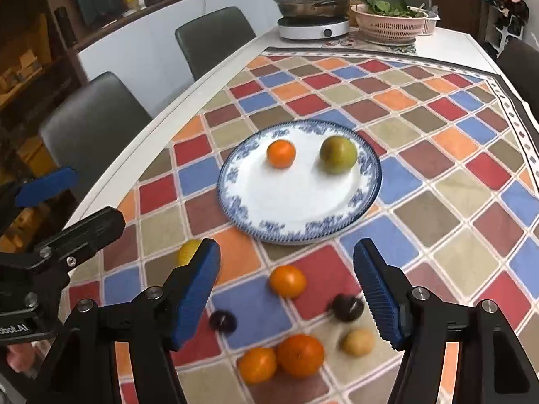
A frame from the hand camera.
In this picture, how far from the camera is the green pear in centimeters? Round it.
Answer:
31 cm
Let's figure out how wide the mandarin is. (Unit: centimeters) Round it.
Answer:
4 cm
Could you tell me whether the blue-rimmed plate would fit into a gap 9 cm wide? (Y/N)
Answer:
N
Do you know how wide the green pear is in centimeters? Round it.
Answer:
5 cm
Between the mandarin and the checked cloth, which is nearer the lens?
Answer:
the checked cloth
